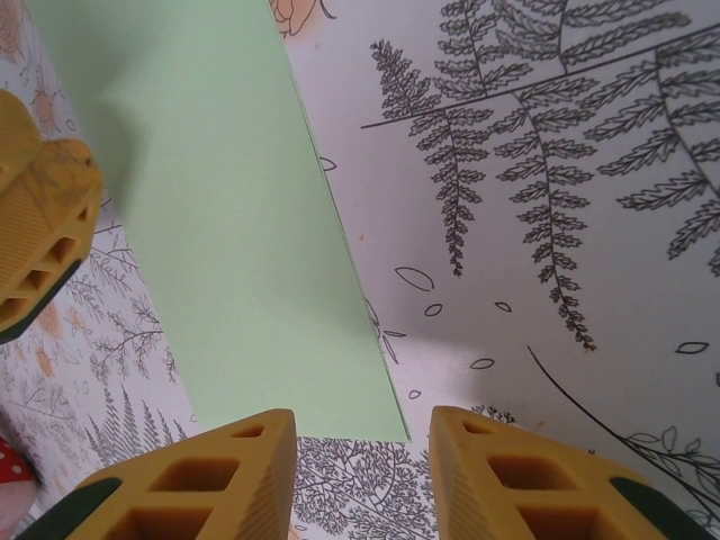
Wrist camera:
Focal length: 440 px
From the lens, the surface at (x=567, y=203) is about 76 millimeters away.
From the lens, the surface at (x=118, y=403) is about 225 millimeters away.
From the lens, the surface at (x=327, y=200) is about 107 millimeters away.
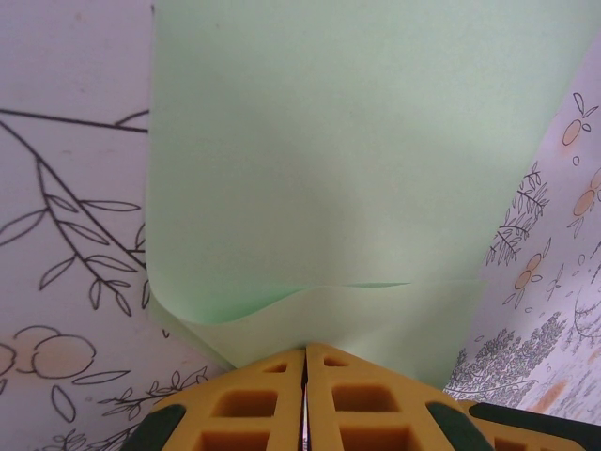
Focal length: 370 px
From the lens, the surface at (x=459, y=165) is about 91 millimeters away.
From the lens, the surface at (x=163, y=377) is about 73 millimeters away.
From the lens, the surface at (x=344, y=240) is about 82 millimeters away.
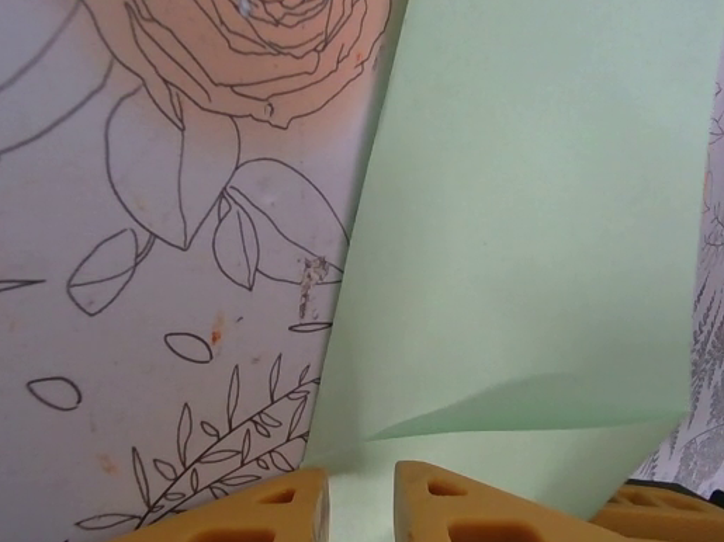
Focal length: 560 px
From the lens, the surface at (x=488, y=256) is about 105 millimeters away.
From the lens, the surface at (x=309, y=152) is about 73 millimeters away.
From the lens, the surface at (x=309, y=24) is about 67 millimeters away.
